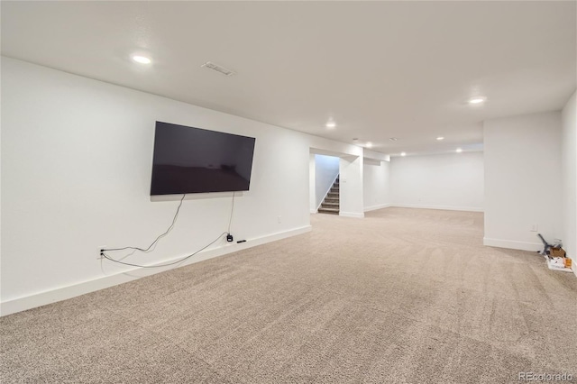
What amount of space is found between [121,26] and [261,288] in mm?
2728

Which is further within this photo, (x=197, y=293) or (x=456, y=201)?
(x=456, y=201)

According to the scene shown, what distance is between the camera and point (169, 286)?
305cm

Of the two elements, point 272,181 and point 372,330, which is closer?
point 372,330

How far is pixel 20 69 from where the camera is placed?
2441 millimetres

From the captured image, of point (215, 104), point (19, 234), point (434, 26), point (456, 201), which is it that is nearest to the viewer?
point (434, 26)

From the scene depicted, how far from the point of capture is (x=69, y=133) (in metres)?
2.74

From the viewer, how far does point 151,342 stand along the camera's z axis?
6.53 ft

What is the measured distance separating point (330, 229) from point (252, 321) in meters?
4.57

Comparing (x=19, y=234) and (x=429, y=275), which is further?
(x=429, y=275)

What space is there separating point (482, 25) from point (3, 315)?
4.66m

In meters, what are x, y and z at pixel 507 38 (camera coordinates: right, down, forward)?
(1.71, -1.20, 2.02)

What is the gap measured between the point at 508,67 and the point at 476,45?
2.45ft

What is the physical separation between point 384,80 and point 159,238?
3.45 metres

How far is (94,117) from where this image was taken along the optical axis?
2.90 metres

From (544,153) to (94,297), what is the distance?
6.74m

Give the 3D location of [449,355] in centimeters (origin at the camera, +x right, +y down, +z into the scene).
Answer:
(113, 115, 182)

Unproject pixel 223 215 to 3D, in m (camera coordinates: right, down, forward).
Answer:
(-1.10, 0.40, 4.33)

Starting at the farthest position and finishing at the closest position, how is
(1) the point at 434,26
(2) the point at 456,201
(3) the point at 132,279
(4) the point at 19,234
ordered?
(2) the point at 456,201 > (3) the point at 132,279 > (4) the point at 19,234 > (1) the point at 434,26

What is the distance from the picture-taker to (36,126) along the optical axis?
2541mm

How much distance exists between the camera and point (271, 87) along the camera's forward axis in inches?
123

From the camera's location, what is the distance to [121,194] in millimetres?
3125

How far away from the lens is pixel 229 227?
4.43m
